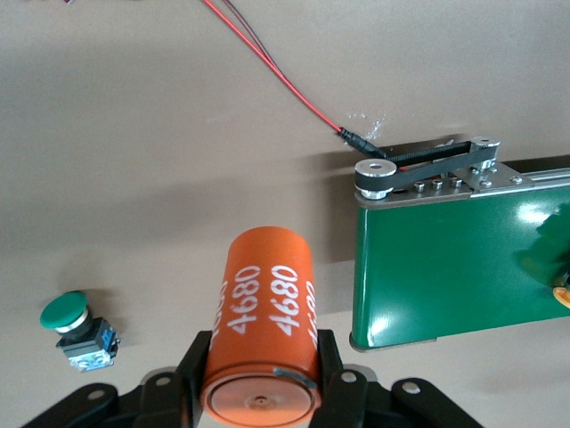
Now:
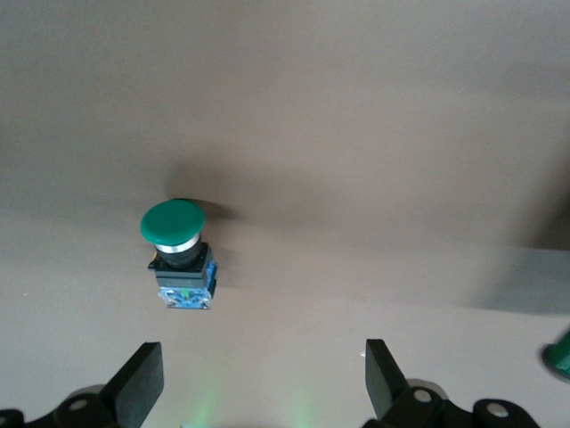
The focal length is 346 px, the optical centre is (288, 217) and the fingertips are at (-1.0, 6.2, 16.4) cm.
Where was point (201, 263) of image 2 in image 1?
[95, 332]
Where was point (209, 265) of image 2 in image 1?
[104, 332]
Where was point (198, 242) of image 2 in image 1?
[87, 318]
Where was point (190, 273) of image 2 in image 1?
[86, 342]
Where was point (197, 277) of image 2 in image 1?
[93, 344]
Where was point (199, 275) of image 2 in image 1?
[94, 341]
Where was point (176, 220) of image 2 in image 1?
[64, 308]
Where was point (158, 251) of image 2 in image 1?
[59, 333]
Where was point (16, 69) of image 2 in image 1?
out of view
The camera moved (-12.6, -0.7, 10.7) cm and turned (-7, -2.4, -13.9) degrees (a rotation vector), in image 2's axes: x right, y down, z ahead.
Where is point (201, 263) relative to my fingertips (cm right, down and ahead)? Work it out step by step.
Match in image 1: (95, 332)
Lens distortion: small
Without the rotation = (95, 332) rotated by (7, 2.4, 13.9) degrees = (102, 240)
Disparity in x = 102 - 201 = -99 px
Pixels from centre = 102 - 288 = -186 px
Depth = (focal length * move right - pixels from centre * move ahead) / disparity = (346 * (-12.6) - (-186) * 10.7) / (-99) = (-4359.6 - (-1990.2)) / (-99) = -2369.4 / (-99) = 23.9 cm
Right of the camera = (x - centre x) * depth / focal length = (201 - 288) * 23.9 / 346 = -6.0 cm
Down from the camera = (y - centre y) * depth / focal length = (263 - 217) * 23.9 / 346 = 3.2 cm
Offset = (right, down, depth) - fingertips = (-6.0, 3.2, 23.9) - (-1.0, 6.2, 16.4) = (-5.0, -3.0, 7.5) cm
Between the fingers? no
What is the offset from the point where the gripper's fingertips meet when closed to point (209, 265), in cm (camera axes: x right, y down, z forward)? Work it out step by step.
Match in image 1: (104, 332)
Lens distortion: small
Without the rotation = (104, 332) rotated by (7, 2.4, 13.9) degrees = (110, 242)
Disparity in x = 110 - 209 = -99 px
Pixels from centre = 110 - 288 = -178 px
Depth = (focal length * move right - pixels from centre * move ahead) / disparity = (346 * (-12.6) - (-178) * 10.7) / (-99) = (-4359.6 - (-1904.6)) / (-99) = -2455 / (-99) = 24.8 cm
Right of the camera = (x - centre x) * depth / focal length = (209 - 288) * 24.8 / 346 = -5.7 cm
Down from the camera = (y - centre y) * depth / focal length = (265 - 217) * 24.8 / 346 = 3.4 cm
Offset = (right, down, depth) - fingertips = (-5.7, 3.4, 24.8) - (-1.0, 6.2, 16.4) = (-4.7, -2.8, 8.4) cm
Between the fingers? no
